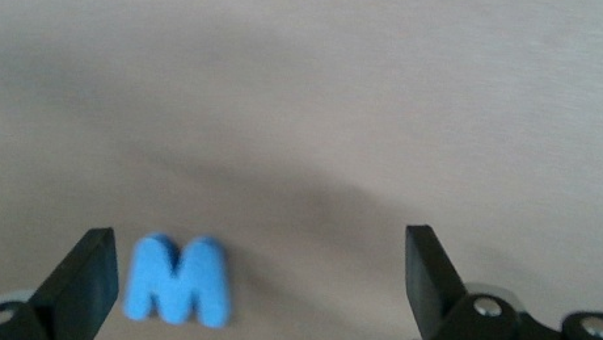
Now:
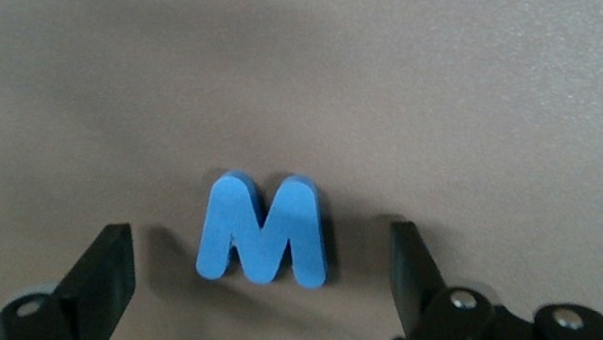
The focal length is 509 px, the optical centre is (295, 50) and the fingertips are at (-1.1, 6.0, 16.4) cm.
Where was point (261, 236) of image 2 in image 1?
[176, 286]
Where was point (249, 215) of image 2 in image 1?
[166, 270]
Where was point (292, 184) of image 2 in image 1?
[202, 246]
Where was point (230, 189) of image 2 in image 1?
[149, 248]
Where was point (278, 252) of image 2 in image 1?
[189, 299]
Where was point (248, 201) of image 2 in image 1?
[165, 258]
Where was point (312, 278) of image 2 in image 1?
[215, 320]
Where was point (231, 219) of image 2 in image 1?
[151, 272]
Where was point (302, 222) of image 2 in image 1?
[209, 276]
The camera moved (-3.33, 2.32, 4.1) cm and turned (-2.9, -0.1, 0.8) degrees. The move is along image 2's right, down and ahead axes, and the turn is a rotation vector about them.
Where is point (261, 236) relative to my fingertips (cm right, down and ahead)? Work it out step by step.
In image 1: (176, 286)
Lens distortion: small
Without the rotation = (176, 286) rotated by (2.9, 0.1, -0.8) degrees = (183, 257)
Parallax in x = 183 - 261 = -78 px
Pixels from centre = 183 - 295 = -112 px
Depth = (focal length · move right - pixels from centre · move ahead) / parallax = (509 · (-3.33) - (-112) · 4.1) / (-78) = (-1694.97 - (-459.2)) / (-78) = -1235.77 / (-78) = 15.8 cm
Right of the camera = (x - centre x) · depth / focal length = (261 - 295) · 15.8 / 509 = -1.1 cm
Down from the camera = (y - centre y) · depth / focal length = (236 - 50) · 15.8 / 509 = 5.8 cm
Offset = (right, down, depth) - fingertips = (-1.1, 5.8, 15.8) - (-1.1, 6.0, 16.4) = (0.0, -0.2, -0.6) cm
Between the fingers? yes
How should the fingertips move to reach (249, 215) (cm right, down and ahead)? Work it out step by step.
In image 1: (166, 270)
Lens distortion: small
Without the rotation = (166, 270) rotated by (2.9, 0.1, -0.8) degrees = (172, 242)
Parallax in x = 172 - 249 = -77 px
Pixels from centre = 172 - 295 = -123 px
Depth = (focal length · move right - pixels from centre · move ahead) / parallax = (509 · (-3.33) - (-123) · 4.1) / (-77) = (-1694.97 - (-504.3)) / (-77) = -1190.67 / (-77) = 15.5 cm
Right of the camera = (x - centre x) · depth / focal length = (249 - 295) · 15.5 / 509 = -1.4 cm
Down from the camera = (y - centre y) · depth / focal length = (215 - 50) · 15.5 / 509 = 5.0 cm
Offset = (right, down, depth) - fingertips = (-1.4, 5.0, 15.5) - (-1.1, 6.0, 16.4) = (-0.3, -1.0, -0.9) cm
Between the fingers? maybe
